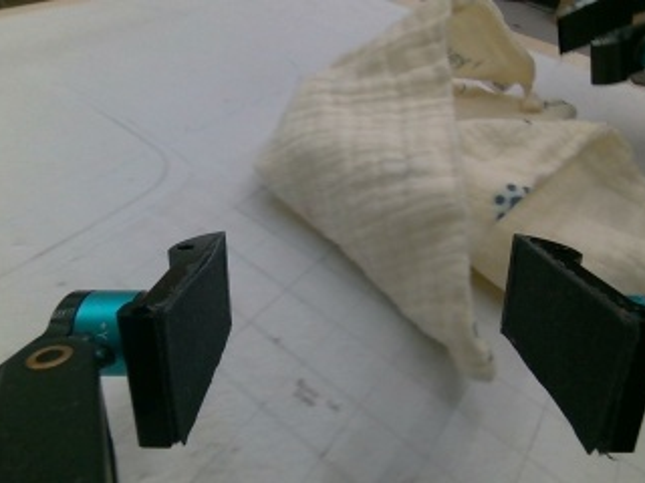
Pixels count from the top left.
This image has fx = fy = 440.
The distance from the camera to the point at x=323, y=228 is 184 millimetres.
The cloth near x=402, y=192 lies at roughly 156 millimetres from the camera.
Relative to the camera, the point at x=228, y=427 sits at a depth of 130 millimetres.
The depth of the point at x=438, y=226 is 149 millimetres.
